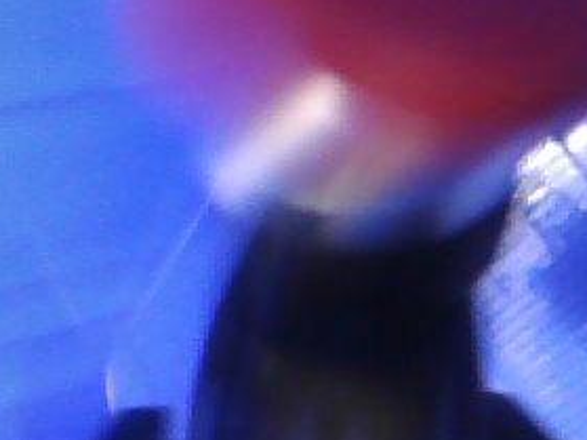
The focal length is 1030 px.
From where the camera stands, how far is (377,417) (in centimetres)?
11.3

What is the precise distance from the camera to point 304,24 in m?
0.10

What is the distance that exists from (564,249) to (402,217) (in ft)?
0.16

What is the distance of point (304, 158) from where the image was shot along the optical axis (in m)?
0.11

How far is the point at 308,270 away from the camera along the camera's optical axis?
4.66 inches

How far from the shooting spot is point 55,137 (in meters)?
0.17

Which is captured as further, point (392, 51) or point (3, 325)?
point (3, 325)

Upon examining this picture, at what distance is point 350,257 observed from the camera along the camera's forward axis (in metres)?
0.12

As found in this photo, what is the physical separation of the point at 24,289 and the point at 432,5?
13.5 centimetres

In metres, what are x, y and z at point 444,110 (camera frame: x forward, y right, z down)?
(0.106, 0.016, -0.011)

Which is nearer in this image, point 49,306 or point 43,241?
point 43,241

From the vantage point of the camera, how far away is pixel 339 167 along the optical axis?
0.365ft

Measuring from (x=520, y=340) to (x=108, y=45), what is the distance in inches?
3.10

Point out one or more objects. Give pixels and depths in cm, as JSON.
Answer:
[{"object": "button", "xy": [367, 135], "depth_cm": 10.9}]

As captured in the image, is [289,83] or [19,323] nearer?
[289,83]

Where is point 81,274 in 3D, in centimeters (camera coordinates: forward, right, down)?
(22.1, -4.5, 1.2)

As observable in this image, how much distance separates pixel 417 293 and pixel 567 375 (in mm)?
50

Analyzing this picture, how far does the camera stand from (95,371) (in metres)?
0.27
